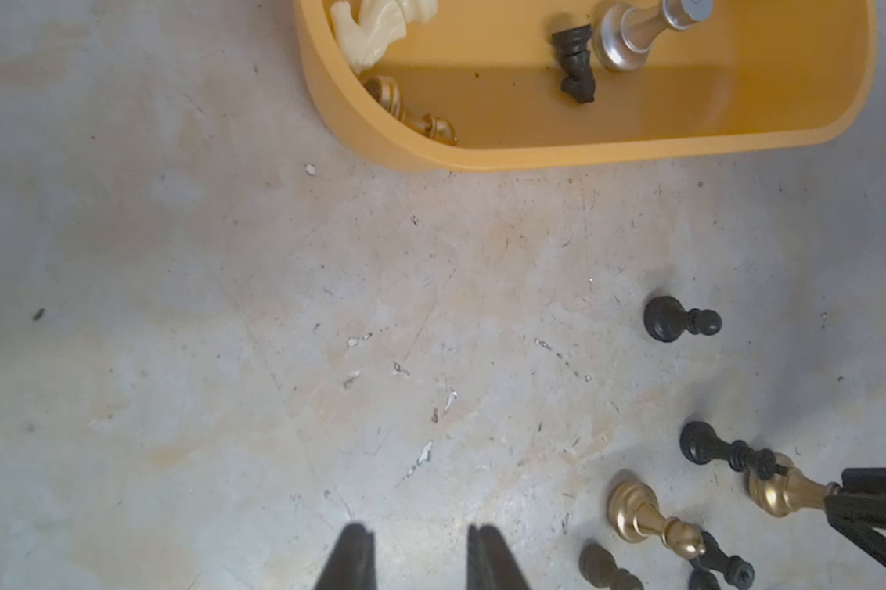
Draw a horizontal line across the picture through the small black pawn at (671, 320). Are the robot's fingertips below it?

yes

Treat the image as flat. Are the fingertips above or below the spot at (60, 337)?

below

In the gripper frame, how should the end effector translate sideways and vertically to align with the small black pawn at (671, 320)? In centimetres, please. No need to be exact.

13cm to the right, then 5cm down

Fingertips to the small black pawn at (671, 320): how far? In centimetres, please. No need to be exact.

about 20cm

